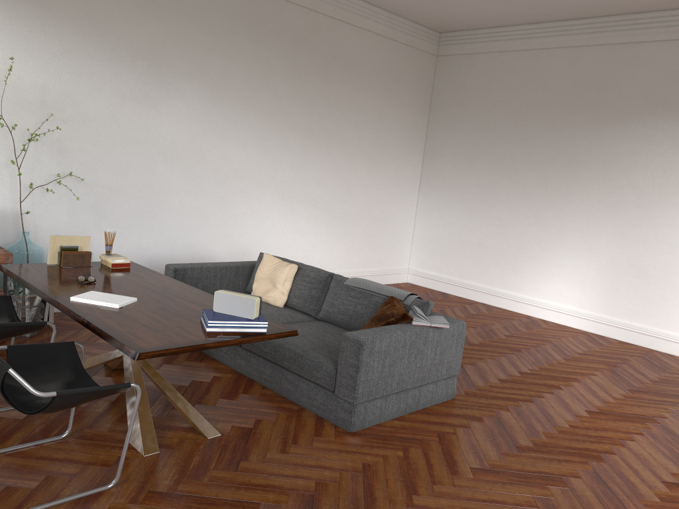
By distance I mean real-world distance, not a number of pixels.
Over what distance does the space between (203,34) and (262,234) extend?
96.7 inches

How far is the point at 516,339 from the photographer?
22.7ft

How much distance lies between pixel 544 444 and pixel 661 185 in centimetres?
442

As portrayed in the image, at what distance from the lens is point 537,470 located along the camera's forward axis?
12.1 feet

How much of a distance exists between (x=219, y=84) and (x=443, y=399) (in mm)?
4333

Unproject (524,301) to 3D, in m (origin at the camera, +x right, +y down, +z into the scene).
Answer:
(2.62, 0.48, 8.34)

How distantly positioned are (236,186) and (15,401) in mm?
4569

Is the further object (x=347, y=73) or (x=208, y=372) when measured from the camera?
(x=347, y=73)

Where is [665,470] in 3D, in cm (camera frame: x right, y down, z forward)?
(216, 135, 390)

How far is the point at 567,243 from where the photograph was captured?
25.9 feet

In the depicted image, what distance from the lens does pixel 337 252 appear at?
858cm

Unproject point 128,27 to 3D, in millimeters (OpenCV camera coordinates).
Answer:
(-2102, -2396, 5870)

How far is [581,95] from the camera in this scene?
25.2 ft

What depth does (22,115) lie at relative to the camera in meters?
5.36

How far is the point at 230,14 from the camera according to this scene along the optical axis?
6620 mm

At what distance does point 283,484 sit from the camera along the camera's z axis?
10.5ft

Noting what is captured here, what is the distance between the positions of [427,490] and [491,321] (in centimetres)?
462

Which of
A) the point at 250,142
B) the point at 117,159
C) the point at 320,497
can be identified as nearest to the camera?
the point at 320,497

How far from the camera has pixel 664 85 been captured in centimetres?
699

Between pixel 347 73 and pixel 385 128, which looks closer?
pixel 347 73

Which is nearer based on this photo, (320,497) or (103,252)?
(320,497)

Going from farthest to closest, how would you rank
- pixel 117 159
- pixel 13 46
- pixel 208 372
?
pixel 117 159
pixel 13 46
pixel 208 372

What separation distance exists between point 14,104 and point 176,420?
11.3ft
